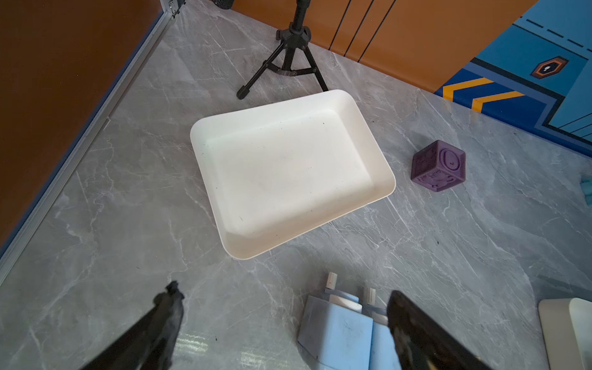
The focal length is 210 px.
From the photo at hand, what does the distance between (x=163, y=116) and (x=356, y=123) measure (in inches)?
12.42

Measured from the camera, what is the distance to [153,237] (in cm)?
26.2

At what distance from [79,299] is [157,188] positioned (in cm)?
13.7

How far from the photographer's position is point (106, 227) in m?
0.25

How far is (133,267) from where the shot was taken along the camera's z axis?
0.25 m

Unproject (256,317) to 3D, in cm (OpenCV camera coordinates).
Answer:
(-5.0, 15.5, 26.4)

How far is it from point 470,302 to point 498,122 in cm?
41.9

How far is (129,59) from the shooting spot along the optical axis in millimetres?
379

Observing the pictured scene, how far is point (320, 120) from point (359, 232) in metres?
0.19

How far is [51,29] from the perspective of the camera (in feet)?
0.83

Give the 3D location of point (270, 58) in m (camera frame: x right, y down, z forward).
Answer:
(-0.041, -0.189, 0.334)

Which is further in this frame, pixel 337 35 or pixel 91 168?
pixel 337 35

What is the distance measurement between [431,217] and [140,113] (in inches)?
19.82

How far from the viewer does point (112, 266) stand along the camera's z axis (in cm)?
24.1

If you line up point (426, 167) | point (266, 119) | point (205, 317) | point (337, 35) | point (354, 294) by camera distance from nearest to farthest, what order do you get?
1. point (205, 317)
2. point (354, 294)
3. point (266, 119)
4. point (426, 167)
5. point (337, 35)

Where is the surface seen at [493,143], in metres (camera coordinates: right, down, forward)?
(0.444, -0.088, 0.494)

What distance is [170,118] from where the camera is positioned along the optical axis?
12.54 inches

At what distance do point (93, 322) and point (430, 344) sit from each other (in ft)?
1.04

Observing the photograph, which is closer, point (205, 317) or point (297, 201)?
point (205, 317)

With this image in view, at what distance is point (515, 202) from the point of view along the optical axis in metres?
0.45

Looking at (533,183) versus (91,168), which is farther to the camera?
(533,183)

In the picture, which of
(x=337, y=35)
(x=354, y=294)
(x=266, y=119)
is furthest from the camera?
(x=337, y=35)

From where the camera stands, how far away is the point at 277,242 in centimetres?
28.1
